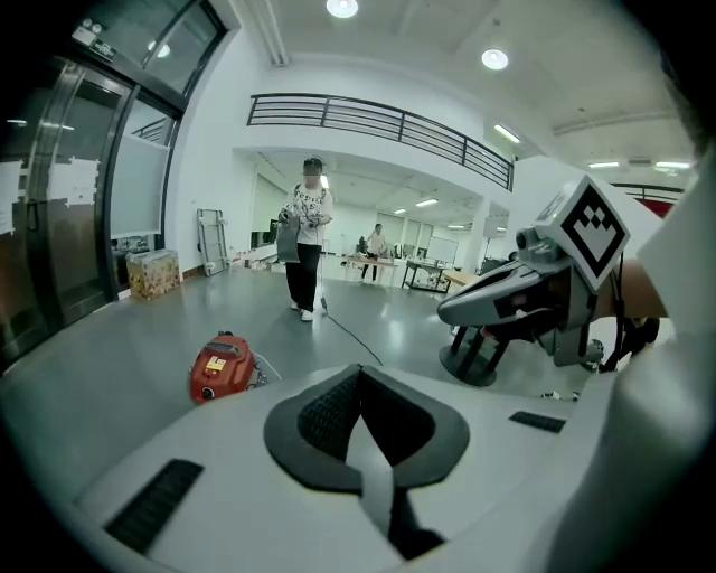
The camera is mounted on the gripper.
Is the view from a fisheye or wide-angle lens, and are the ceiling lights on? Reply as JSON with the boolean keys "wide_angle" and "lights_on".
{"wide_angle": true, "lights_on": true}
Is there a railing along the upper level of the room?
Yes, a dark one.
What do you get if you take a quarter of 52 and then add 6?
A quarter of 52 is 13, and adding 6 gives 19.
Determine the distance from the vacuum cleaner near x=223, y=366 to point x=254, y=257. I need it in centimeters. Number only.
398
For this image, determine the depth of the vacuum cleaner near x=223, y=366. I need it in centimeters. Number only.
45
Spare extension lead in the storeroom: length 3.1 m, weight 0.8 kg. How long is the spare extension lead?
3.1 m
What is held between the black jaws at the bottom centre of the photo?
Nothing, they're empty.
